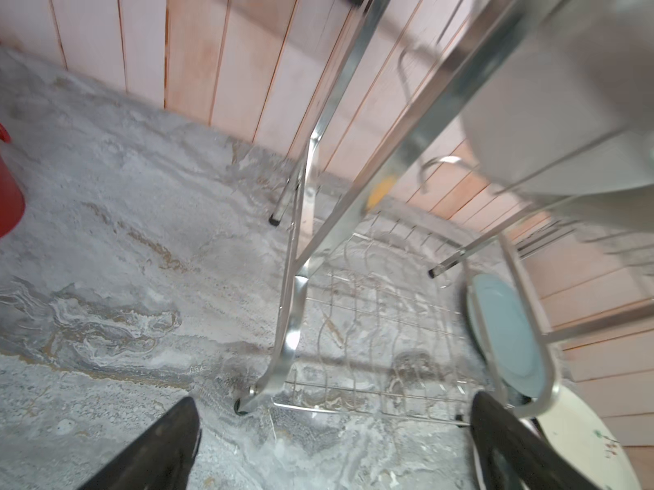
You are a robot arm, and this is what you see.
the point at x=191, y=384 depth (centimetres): 26.7
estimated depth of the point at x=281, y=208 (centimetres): 40.3
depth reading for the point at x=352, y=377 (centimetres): 34.5
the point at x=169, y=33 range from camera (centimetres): 37.1
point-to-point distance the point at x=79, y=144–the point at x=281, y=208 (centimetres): 24.3
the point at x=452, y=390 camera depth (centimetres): 40.8
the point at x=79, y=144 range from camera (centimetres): 33.5
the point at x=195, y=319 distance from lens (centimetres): 29.7
